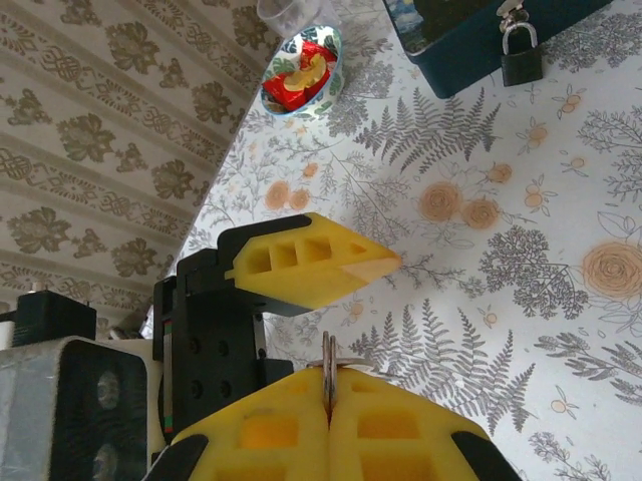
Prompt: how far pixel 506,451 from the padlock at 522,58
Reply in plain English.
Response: Looks like 31.7 cm.

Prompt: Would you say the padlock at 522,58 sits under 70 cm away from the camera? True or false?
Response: true

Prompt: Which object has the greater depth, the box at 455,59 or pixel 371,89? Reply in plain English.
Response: I think pixel 371,89.

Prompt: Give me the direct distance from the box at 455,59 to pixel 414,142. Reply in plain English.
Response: roughly 8.6 cm

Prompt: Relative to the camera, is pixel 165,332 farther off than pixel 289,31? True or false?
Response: false

